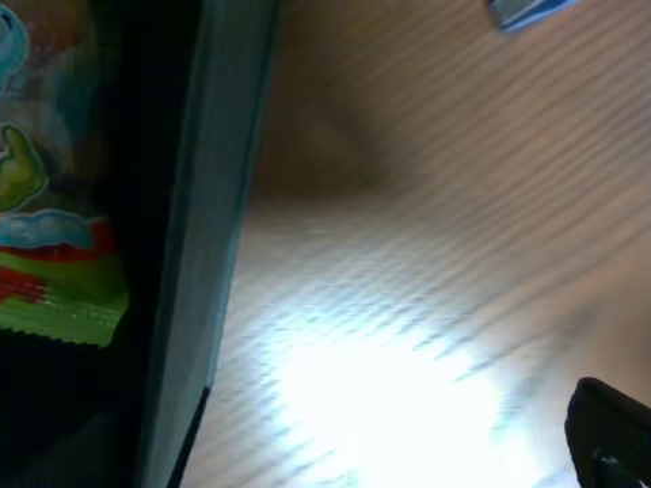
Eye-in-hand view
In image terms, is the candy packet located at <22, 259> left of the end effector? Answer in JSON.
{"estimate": true}
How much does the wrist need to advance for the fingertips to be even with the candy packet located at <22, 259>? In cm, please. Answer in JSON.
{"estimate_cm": 2.6}
